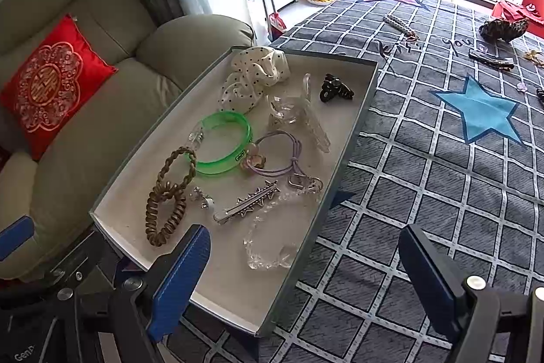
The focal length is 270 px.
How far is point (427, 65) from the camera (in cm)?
32.9
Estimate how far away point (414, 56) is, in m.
0.346
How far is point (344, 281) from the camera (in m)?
0.182
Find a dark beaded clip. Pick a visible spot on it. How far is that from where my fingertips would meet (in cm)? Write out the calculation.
Where the fingertips would meet: at (305, 231), depth ≈ 12.9 cm
Dark beaded clip: at (333, 86), depth ≈ 28.8 cm
Ahead = object depth - fingertip depth = 28.8 - 12.9 = 15.9 cm
Right of the fingertips ≈ 3.2 cm
Down from the fingertips ≈ -11.5 cm
Distance = √(ahead² + right² + down²) = √(15.9² + 3.2² + (-11.5)²) = 19.9 cm
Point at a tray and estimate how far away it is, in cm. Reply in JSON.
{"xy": [243, 296], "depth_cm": 18.1}
